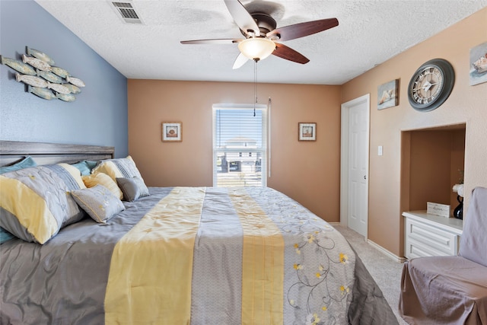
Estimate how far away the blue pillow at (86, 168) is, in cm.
216.8
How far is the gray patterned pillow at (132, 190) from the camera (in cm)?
218.6
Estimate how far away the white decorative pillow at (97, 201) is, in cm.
156.0
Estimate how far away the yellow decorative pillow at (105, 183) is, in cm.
196.5
